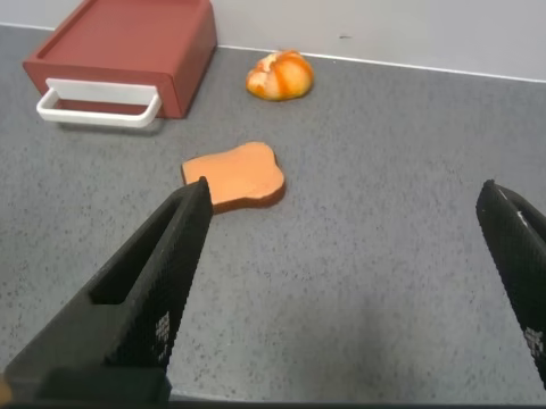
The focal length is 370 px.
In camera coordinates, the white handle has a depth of 497 mm.
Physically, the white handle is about 155 mm in length.
